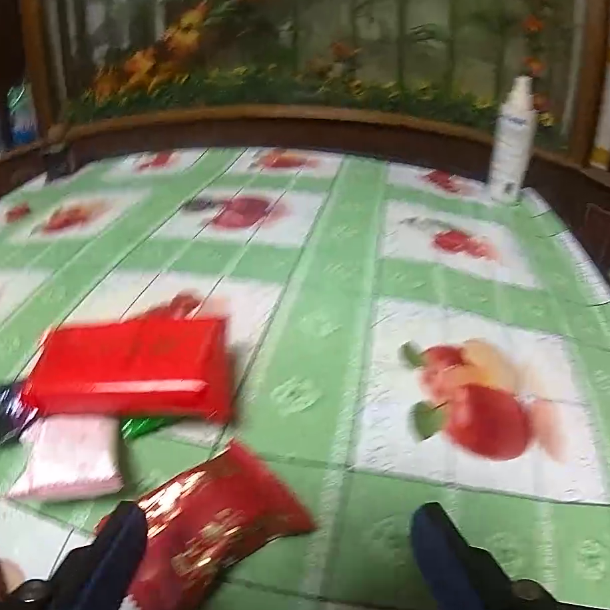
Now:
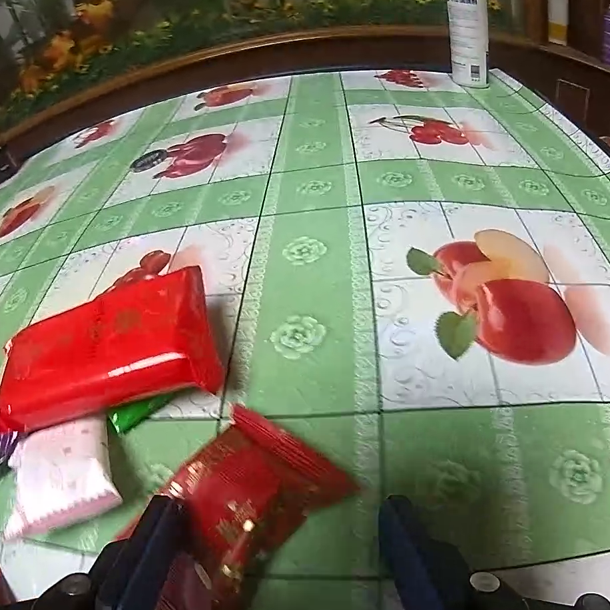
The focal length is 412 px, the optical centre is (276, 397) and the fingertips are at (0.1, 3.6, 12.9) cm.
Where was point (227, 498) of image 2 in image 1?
[211, 510]
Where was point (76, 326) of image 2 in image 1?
[112, 339]
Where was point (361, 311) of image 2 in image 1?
[352, 386]
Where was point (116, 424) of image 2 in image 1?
[127, 429]
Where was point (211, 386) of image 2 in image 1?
[215, 418]
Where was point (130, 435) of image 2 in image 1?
[137, 442]
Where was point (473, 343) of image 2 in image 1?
[439, 431]
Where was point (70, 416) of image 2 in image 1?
[90, 412]
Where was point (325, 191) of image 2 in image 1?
[347, 276]
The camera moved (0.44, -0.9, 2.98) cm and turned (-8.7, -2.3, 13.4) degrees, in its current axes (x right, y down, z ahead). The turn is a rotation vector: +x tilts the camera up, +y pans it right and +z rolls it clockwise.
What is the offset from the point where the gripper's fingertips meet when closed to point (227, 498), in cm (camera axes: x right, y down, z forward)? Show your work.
In image 1: (211, 510)
Lens distortion: small
With the camera's turn undone = (211, 510) rotated by (8.7, 2.3, -13.4) degrees = (249, 455)
Disparity in y = 455 - 498 = -43 px
Pixels from centre = 455 - 397 = 58 px
Depth = (focal length * move down - pixels from centre * move ahead) / disparity = (412 * (-0.9) - 58 * 2.98) / (-43) = (-370.8 - 172.84) / (-43) = -543.64 / (-43) = 12.6 cm
Right of the camera = (x - centre x) * depth / focal length = (227 - 276) * 12.6 / 412 = -1.5 cm
Down from the camera = (y - centre y) * depth / focal length = (498 - 397) * 12.6 / 412 = 3.1 cm
From the fingertips = (right, down, depth) - fingertips = (-1.5, 3.1, 12.6) - (0.1, 3.6, 12.9) = (-1.6, -0.5, -0.3) cm
Between the fingers? yes
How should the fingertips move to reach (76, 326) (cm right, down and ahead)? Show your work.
In image 1: (112, 339)
Lens distortion: too large to triangulate
Estimated depth: about 15.5 cm
Right of the camera: about -8.3 cm
Down from the camera: about -2.9 cm
From the fingertips = (right, down, depth) - fingertips = (-8.3, -2.9, 15.5) - (0.1, 3.6, 12.9) = (-8.4, -6.5, 2.6) cm
Between the fingers? no
